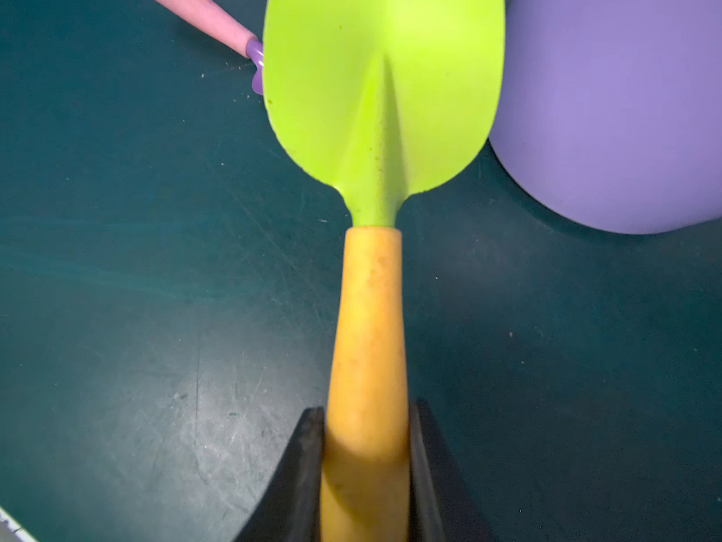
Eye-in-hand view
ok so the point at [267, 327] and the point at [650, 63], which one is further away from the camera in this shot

the point at [267, 327]

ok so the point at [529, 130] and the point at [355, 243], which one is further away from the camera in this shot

the point at [529, 130]

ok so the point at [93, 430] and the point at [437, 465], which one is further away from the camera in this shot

the point at [93, 430]

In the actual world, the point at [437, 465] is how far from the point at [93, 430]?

20.5 cm

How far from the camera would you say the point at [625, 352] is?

18.4 cm

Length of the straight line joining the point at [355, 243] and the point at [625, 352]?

18.5 cm

